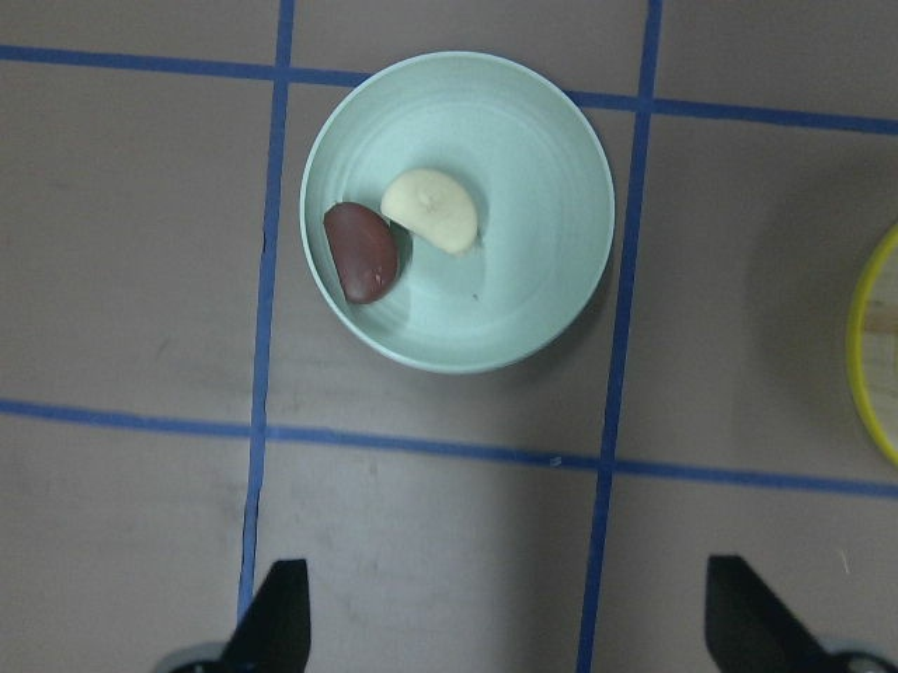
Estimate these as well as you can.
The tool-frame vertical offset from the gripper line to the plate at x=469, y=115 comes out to 17.6 cm up.
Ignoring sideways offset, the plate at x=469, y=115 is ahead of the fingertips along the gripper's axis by 28.8 cm.
